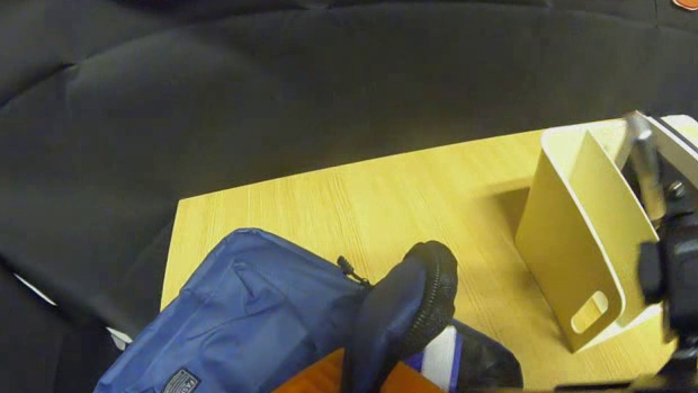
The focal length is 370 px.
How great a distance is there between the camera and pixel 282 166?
636 mm

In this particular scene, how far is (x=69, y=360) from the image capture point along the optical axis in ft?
1.440

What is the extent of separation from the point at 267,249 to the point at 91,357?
51.4cm

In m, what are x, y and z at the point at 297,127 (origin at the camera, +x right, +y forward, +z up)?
(-0.083, 0.569, 0.126)

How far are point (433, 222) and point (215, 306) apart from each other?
34.8cm

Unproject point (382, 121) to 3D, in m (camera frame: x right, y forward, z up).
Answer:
(0.055, 0.587, 0.143)

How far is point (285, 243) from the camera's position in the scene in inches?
15.83

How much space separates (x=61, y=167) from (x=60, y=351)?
0.372 m

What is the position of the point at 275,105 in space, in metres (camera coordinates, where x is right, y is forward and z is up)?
(-0.111, 0.520, 0.157)

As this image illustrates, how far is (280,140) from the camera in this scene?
22.95 inches

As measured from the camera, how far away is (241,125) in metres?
0.537

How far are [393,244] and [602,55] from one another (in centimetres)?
58.3

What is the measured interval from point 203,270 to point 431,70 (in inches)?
17.58

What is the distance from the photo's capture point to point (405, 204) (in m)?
0.580

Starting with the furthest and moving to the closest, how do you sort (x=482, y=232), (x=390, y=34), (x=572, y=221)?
(x=482, y=232) → (x=390, y=34) → (x=572, y=221)

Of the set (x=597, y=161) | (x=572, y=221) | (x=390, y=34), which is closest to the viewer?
(x=572, y=221)

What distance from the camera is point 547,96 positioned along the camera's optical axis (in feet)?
1.961

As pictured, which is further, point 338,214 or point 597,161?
point 338,214

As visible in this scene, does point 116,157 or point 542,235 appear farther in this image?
point 116,157

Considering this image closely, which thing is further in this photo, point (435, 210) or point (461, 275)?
point (435, 210)

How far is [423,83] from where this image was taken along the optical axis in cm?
53.1

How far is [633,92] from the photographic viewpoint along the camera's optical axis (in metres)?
0.608

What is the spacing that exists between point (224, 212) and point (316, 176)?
7.23 inches
